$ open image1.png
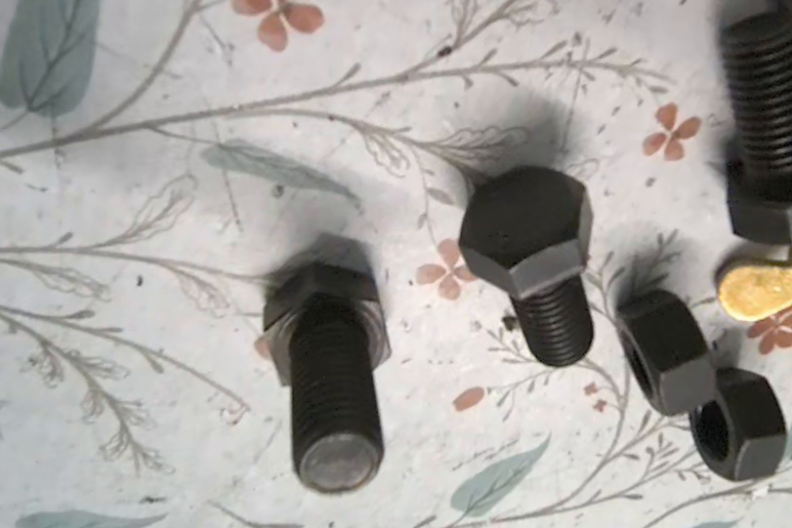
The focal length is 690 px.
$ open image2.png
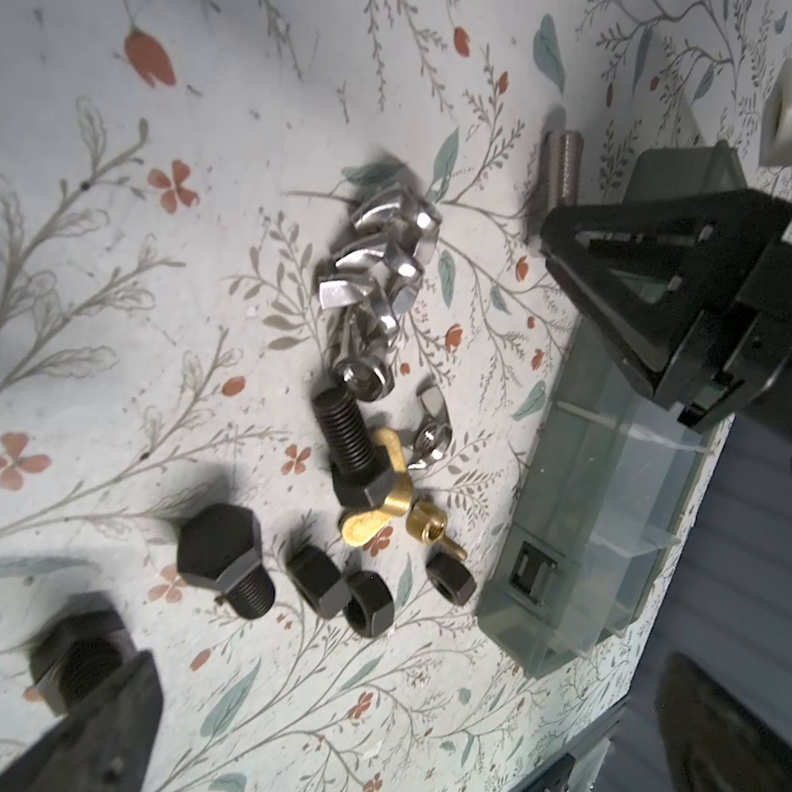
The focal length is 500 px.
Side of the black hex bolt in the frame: left.
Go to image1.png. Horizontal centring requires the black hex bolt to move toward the left.
